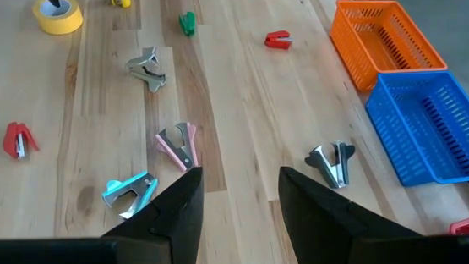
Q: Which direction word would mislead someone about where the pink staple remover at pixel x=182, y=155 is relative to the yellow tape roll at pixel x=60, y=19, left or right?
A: left
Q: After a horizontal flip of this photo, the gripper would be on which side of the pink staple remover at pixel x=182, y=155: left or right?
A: left
